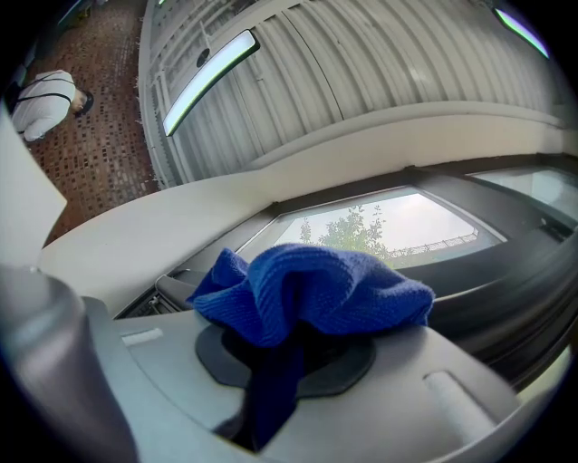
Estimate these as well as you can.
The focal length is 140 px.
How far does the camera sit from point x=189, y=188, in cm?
48.6 cm.
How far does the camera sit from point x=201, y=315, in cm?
6.5 cm.
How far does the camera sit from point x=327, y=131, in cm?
75.3 cm.
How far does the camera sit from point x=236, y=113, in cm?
103.6 cm.
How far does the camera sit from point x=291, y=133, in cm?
99.6 cm.
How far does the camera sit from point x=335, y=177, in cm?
80.6 cm.
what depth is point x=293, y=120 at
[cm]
94.2 cm.
